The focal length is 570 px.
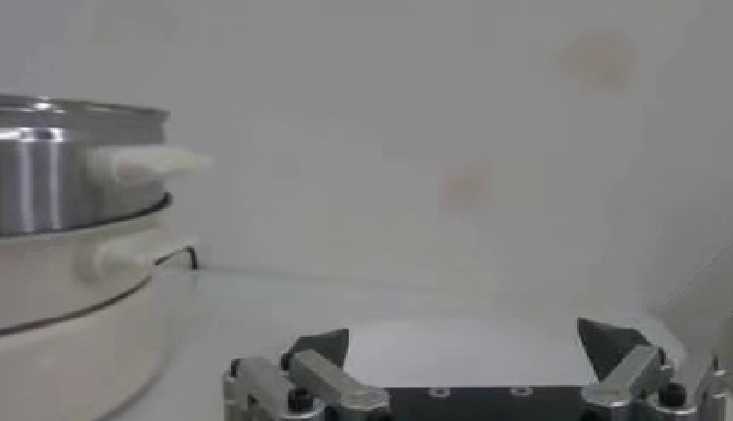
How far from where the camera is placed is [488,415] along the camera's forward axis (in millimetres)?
151

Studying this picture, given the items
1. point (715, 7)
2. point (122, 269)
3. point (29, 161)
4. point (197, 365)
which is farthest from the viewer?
point (715, 7)

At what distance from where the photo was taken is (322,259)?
0.771 m

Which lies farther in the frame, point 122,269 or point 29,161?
point 122,269

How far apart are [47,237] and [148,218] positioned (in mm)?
78

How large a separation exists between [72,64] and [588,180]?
70.5cm

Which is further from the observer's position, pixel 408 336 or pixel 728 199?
pixel 728 199

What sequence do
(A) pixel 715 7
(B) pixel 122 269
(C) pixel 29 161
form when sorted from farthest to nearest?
(A) pixel 715 7
(B) pixel 122 269
(C) pixel 29 161

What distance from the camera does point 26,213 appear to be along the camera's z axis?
35.9 cm

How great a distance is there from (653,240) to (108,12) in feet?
2.571

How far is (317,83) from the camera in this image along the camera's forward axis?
74.2 centimetres

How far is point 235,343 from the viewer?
0.578 meters

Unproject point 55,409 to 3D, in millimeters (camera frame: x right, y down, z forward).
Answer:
(-200, 130, 395)

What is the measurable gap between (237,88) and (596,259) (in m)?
0.526

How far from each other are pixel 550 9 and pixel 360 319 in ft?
1.440

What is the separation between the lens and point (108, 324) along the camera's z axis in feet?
1.372

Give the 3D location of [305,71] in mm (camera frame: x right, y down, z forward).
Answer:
(-76, -181, 745)

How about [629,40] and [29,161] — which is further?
[629,40]

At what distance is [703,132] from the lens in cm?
66.4

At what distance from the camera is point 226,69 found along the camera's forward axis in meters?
0.771

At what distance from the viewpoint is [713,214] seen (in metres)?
0.678

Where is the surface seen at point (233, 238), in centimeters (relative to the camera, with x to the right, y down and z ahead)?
(-17.4, 3.7, 78.5)

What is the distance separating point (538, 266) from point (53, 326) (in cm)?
54.4
